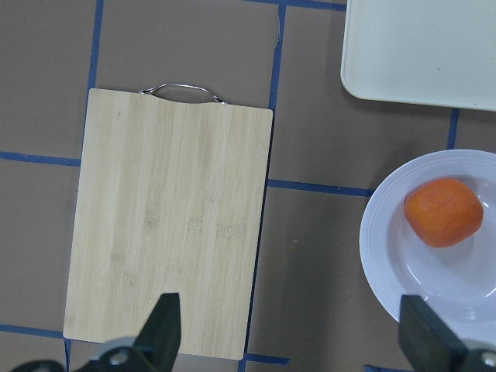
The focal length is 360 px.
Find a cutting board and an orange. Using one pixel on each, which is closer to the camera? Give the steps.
Cutting board: pixel (173, 176), depth: about 47.0 cm
Orange: pixel (443, 211), depth: about 42.1 cm
Comparison: 42.1 < 47.0
Closer: orange
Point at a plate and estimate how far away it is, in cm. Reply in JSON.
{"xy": [453, 278], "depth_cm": 47.7}
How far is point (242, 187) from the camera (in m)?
0.469
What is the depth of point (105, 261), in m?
0.476
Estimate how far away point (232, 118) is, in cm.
46.6
